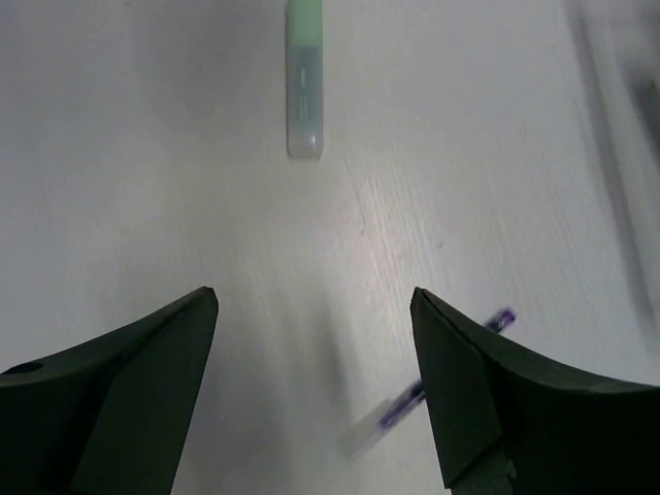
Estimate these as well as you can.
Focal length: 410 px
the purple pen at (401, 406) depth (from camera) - 26 cm.
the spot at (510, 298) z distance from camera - 27 cm.
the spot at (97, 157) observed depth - 27 cm.
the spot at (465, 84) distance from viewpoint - 29 cm.
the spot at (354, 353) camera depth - 26 cm.
